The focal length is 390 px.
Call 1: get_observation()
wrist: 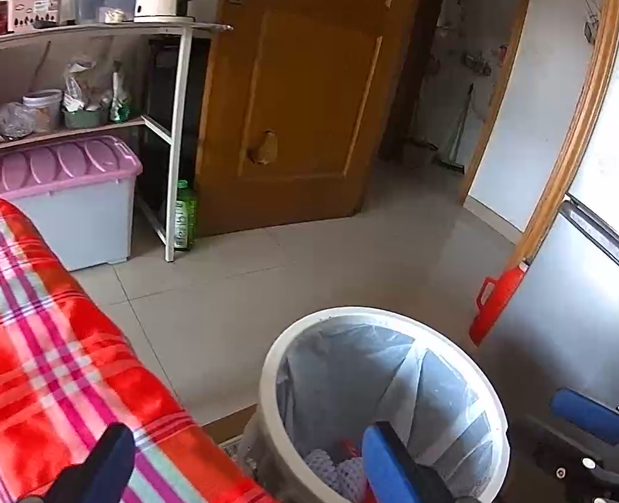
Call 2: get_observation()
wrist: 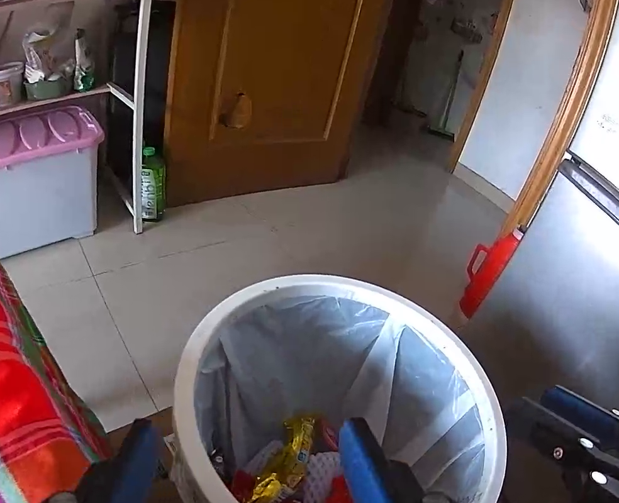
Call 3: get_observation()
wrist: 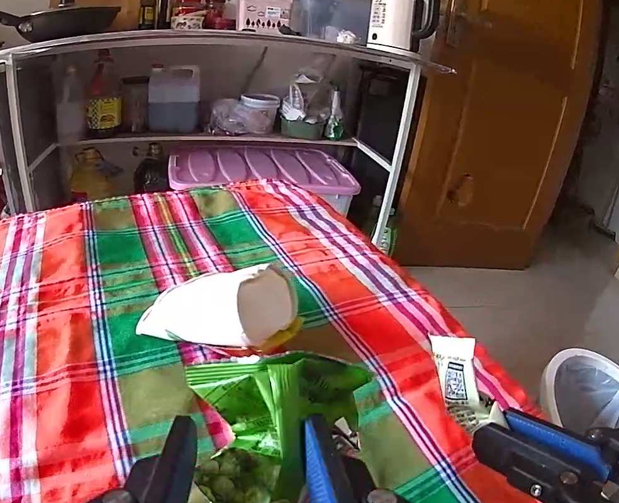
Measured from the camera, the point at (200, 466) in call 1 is 0.17 metres away.
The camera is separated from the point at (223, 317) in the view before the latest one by 0.26 metres.
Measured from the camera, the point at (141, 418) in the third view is 0.18 metres away.
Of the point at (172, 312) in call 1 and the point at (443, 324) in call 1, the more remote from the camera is the point at (443, 324) in call 1.
